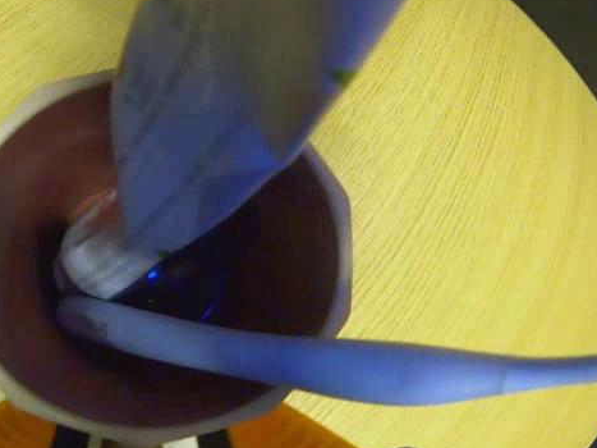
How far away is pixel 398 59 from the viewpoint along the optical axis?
0.245 m

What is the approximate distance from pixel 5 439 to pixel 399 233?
0.202 meters

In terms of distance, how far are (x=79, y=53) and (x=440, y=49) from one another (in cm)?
24.1

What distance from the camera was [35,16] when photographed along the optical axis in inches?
6.33

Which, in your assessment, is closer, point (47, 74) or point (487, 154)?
point (47, 74)

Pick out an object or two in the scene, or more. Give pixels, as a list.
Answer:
- toothbrush [405, 368]
- white toothpaste tube [267, 32]

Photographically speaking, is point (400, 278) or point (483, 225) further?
point (483, 225)

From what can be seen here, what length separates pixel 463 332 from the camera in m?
0.231

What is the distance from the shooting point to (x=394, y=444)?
0.209 meters

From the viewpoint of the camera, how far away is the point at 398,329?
0.215 m

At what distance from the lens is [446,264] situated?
0.232 meters

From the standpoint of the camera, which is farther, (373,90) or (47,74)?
(373,90)

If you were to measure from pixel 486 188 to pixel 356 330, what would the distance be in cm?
13.6

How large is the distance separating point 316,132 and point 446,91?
114 millimetres

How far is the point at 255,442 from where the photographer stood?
0.096m

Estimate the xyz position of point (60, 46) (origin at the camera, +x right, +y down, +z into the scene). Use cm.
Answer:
(-11.3, -10.4, 16.5)

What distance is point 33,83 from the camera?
0.157 m

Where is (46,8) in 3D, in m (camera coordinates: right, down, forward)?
(-0.125, -0.136, 0.164)
